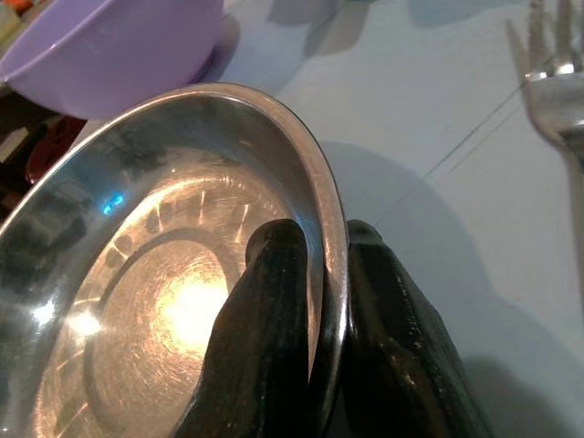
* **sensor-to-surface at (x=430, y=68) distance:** 13.3 centimeters
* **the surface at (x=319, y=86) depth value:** 15.7 centimeters
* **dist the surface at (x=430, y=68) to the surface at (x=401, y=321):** 10.6 centimeters
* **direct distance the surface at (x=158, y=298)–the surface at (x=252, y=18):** 17.9 centimeters
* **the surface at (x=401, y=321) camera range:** 6.1 centimeters
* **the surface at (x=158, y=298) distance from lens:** 13.8 centimeters
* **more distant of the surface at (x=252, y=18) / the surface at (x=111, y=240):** the surface at (x=252, y=18)
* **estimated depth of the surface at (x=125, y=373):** 12.9 centimeters
